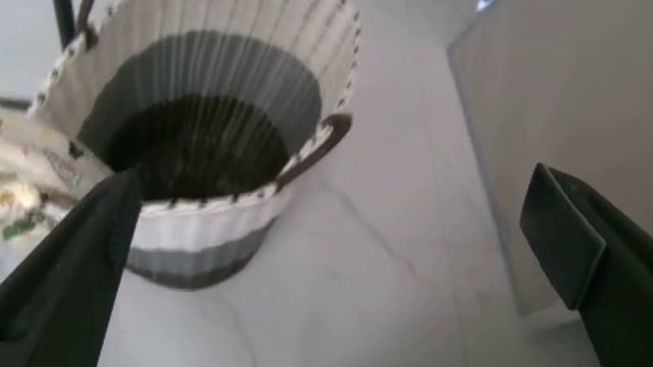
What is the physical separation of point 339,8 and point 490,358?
77.9 cm

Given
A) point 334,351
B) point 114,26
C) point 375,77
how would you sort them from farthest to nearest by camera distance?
1. point 375,77
2. point 334,351
3. point 114,26

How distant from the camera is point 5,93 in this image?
39.76 inches

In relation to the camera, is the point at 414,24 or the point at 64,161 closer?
the point at 64,161

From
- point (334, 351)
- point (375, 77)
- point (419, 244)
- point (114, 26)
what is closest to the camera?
point (114, 26)

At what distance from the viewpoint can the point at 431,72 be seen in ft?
4.77

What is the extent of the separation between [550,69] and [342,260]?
637mm

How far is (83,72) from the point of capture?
0.64 meters

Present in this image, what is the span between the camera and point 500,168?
1286 mm

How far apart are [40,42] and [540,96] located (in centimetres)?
111.6

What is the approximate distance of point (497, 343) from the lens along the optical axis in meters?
1.13

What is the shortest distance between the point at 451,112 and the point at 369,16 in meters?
0.35

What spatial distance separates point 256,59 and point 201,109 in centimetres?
15.8

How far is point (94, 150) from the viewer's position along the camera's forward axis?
0.77 m

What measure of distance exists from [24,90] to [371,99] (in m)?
0.79

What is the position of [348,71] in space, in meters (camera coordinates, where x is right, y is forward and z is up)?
(0.030, 0.732, 0.157)

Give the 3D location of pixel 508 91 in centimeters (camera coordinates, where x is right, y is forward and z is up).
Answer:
(44.2, 130.1, 22.4)

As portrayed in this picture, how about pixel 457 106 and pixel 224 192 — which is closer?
pixel 224 192

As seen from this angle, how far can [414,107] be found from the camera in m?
1.37

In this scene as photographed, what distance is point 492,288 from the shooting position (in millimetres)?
1184

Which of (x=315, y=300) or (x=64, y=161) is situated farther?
(x=315, y=300)

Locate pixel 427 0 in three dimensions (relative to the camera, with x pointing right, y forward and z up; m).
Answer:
(0.295, 1.570, 0.542)

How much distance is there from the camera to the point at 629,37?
1.04 meters
